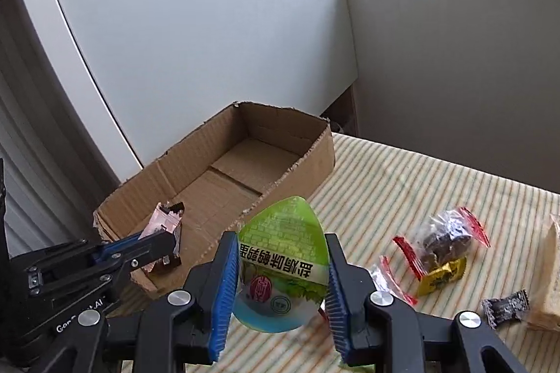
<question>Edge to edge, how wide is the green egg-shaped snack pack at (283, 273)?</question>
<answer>3.2 cm</answer>
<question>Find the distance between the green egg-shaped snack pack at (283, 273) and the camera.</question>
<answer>10.2 cm</answer>
